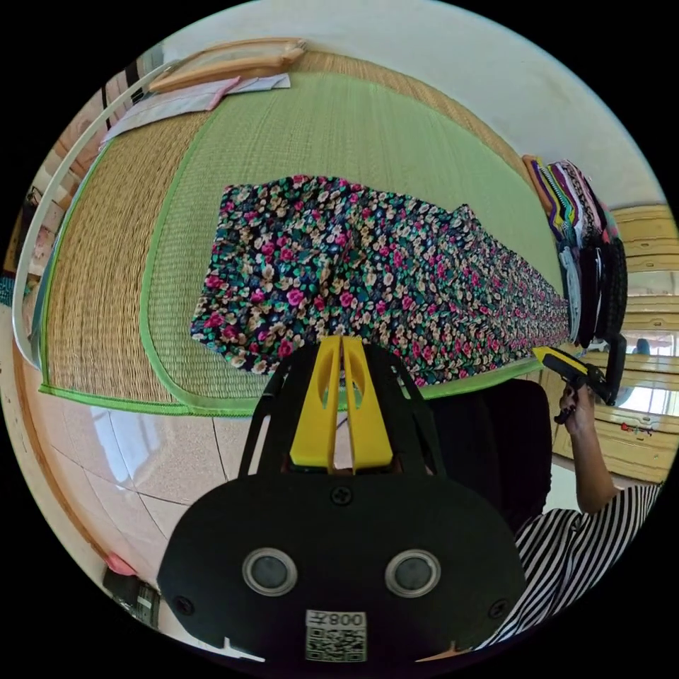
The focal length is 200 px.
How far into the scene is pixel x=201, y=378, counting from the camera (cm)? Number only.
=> 14.5
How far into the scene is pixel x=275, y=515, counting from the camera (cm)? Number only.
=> 4.0
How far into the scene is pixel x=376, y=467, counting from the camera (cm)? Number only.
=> 6.2
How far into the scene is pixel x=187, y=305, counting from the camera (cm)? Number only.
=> 13.9
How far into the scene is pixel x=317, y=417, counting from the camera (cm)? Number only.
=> 7.5
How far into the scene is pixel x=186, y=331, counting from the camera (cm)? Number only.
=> 14.0
